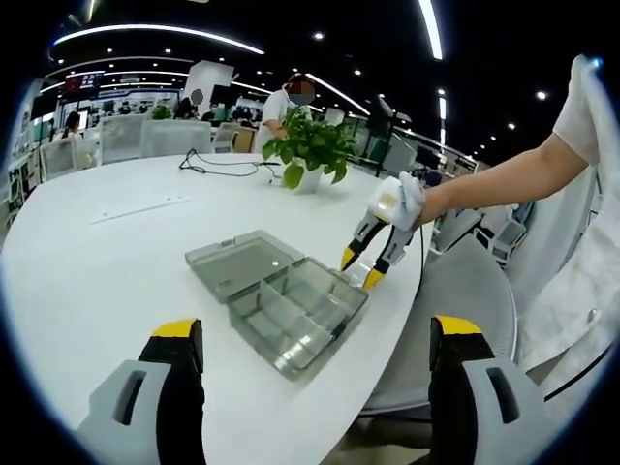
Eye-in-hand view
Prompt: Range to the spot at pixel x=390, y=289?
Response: Roughly 0.375 m.

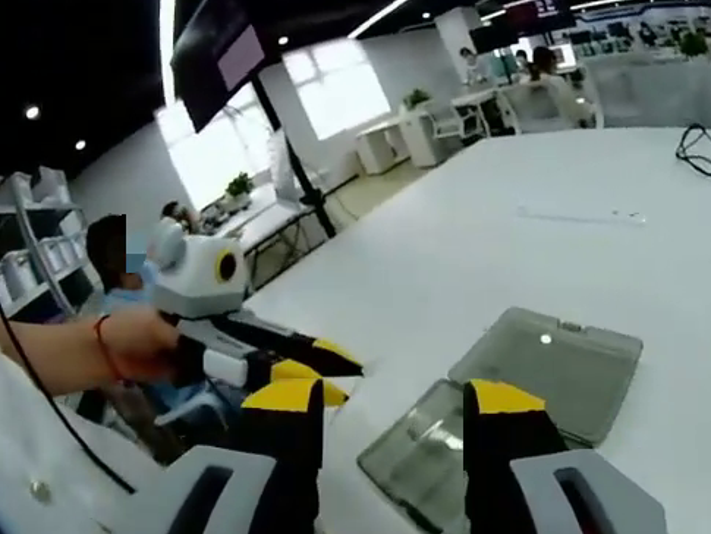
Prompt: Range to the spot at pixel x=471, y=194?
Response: Roughly 0.707 m.

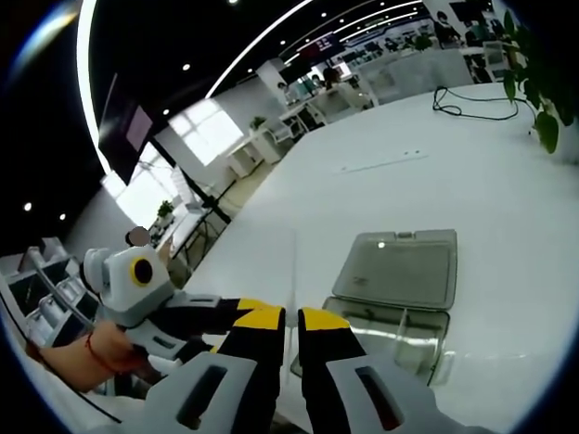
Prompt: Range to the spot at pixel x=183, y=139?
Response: Roughly 4.357 m.

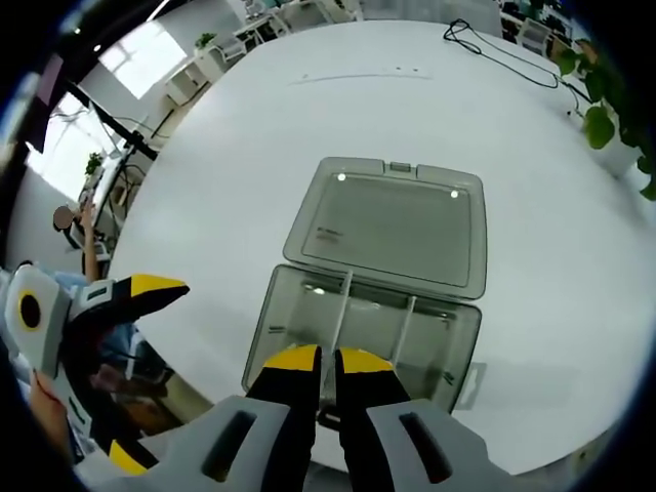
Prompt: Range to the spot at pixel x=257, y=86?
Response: Roughly 0.402 m.

